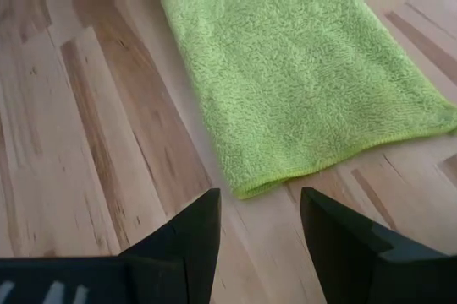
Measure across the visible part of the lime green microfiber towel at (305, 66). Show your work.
Real size ≈ 15.9 cm
Endpoints: (199, 100), (392, 40)
Size in pixels = √((392 − 199)² + (100 − 40)²) = 202 px
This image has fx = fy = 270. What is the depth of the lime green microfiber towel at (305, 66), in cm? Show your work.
Depth = focal length × real size / size in pixels = 270 × 15.9 / 202 = 21.3 cm
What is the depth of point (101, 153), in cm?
24.5
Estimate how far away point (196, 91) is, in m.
0.24
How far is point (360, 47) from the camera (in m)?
0.21
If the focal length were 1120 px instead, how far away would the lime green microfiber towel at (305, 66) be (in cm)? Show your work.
Depth = focal length × real size / size in pixels = 1120 × 15.9 / 202 = 88.2 cm
